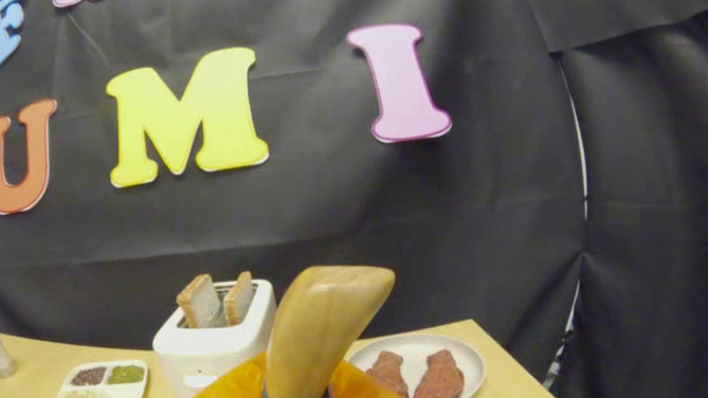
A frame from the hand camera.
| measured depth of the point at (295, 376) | 9 cm |
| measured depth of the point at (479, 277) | 71 cm |
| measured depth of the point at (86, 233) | 57 cm |
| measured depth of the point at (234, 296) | 37 cm |
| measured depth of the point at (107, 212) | 58 cm |
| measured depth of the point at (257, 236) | 64 cm |
